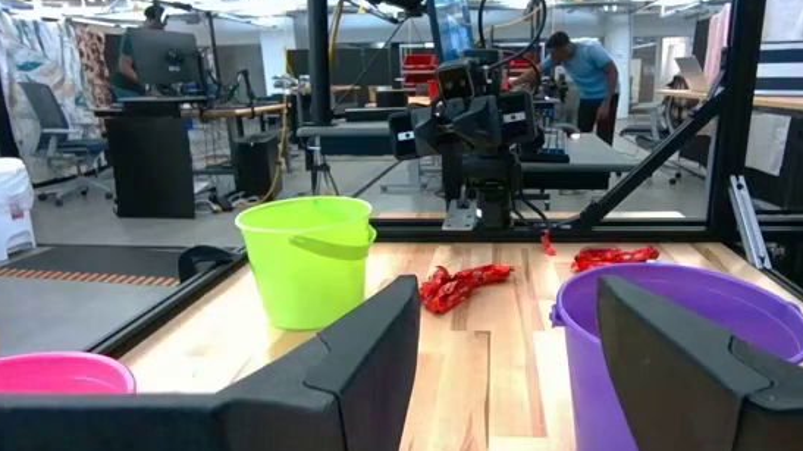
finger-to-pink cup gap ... 28.1 centimetres.
